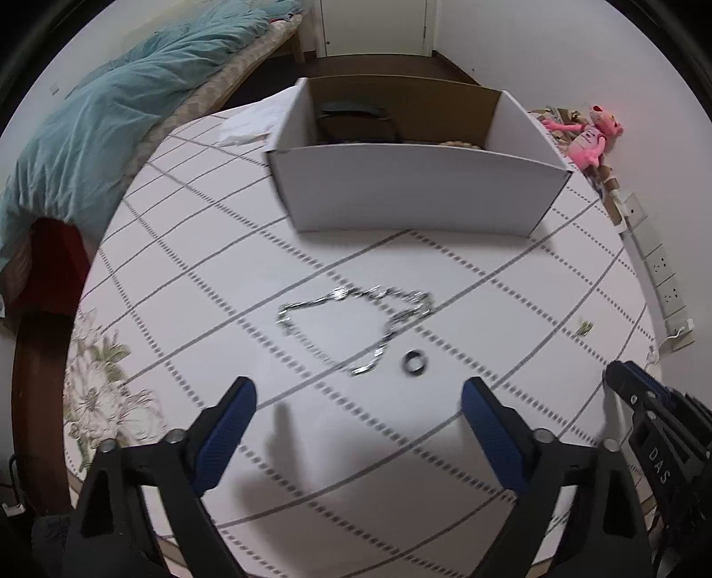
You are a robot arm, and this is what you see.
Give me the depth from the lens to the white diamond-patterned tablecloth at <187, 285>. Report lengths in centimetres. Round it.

17 cm.

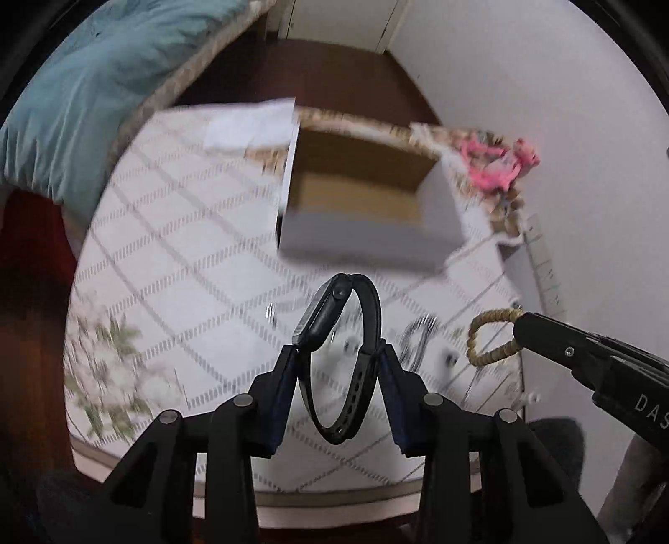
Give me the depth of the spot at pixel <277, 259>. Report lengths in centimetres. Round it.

25 cm.

